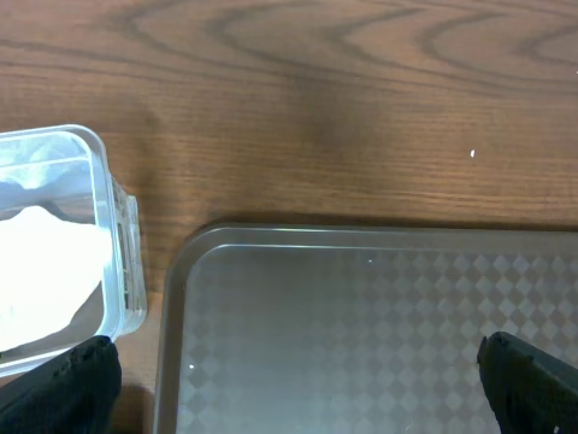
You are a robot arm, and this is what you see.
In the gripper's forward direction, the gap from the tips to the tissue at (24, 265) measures 16.9 centimeters.
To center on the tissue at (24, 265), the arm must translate left.
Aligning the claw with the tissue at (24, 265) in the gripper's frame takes 20.0 centimeters to the left and 8.5 centimeters down.
